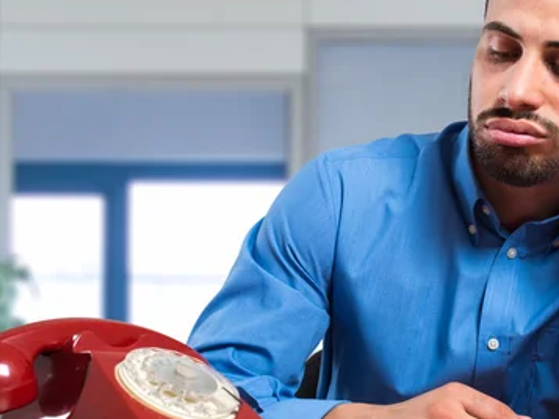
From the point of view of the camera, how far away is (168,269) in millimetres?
9099

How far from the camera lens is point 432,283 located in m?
1.62

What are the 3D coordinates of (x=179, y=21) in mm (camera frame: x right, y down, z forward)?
(-435, -819, 6199)

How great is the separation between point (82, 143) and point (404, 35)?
4235 millimetres

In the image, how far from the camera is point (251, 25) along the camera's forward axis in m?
6.20

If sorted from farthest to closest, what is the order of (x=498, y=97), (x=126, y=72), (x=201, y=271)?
(x=201, y=271), (x=126, y=72), (x=498, y=97)

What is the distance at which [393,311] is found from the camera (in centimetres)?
162

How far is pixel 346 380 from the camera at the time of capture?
1.68 metres

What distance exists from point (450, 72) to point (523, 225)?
4.78m

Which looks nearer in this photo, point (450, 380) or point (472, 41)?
point (450, 380)

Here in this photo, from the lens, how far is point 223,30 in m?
6.20

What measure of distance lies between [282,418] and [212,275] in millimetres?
8003

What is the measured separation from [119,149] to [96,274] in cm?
102

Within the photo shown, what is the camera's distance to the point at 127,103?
10588 millimetres

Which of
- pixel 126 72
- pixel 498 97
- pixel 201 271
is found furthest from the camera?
pixel 201 271

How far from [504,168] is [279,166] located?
9.22 meters

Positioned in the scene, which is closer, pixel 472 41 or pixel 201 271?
pixel 472 41

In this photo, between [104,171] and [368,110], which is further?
[104,171]

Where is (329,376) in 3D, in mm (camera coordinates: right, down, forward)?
(61, 204, 1741)

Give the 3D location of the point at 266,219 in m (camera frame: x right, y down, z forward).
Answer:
(-0.01, 0.01, 1.64)

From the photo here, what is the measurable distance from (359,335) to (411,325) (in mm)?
65

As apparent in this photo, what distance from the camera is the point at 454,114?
6.27 meters

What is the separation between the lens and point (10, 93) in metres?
6.27
